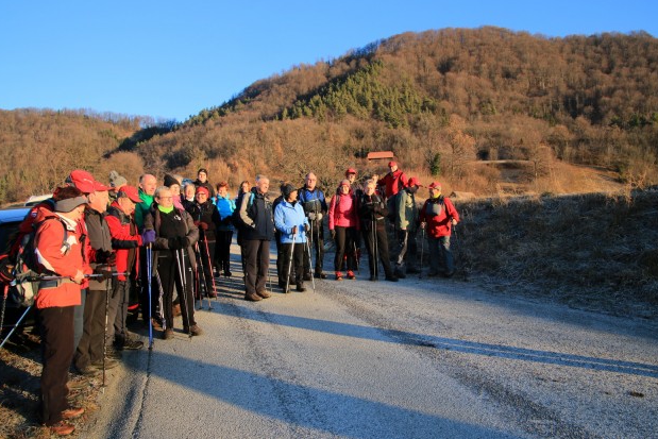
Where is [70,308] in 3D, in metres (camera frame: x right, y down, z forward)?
(-2.21, 0.77, 4.17)

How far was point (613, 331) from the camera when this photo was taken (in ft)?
20.6

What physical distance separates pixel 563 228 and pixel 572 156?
37.1 metres

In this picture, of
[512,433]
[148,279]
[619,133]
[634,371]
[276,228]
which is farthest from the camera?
[619,133]

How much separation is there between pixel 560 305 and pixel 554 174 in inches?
483

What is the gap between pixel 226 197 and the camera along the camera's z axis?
36.1 ft

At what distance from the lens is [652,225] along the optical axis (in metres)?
9.20

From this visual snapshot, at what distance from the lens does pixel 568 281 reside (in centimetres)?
869

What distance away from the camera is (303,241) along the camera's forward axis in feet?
30.8

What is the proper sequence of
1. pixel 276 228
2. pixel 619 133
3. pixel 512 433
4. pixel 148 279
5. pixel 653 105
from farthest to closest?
pixel 653 105 → pixel 619 133 → pixel 276 228 → pixel 148 279 → pixel 512 433

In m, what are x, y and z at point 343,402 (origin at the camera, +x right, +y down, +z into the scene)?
(0.13, 1.60, 4.25)

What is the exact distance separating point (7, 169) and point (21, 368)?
6747cm

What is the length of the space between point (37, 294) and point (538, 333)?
5615 millimetres

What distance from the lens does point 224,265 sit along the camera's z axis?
11.0m

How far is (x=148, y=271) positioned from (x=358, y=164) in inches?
1947

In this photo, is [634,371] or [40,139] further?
[40,139]

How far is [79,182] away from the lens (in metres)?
4.78

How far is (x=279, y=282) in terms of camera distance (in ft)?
32.6

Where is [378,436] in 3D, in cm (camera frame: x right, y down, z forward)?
(37, 162, 364)

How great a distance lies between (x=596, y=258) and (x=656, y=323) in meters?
2.50

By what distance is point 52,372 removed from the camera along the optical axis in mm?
4027

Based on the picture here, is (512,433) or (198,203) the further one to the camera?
(198,203)

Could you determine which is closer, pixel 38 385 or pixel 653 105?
pixel 38 385
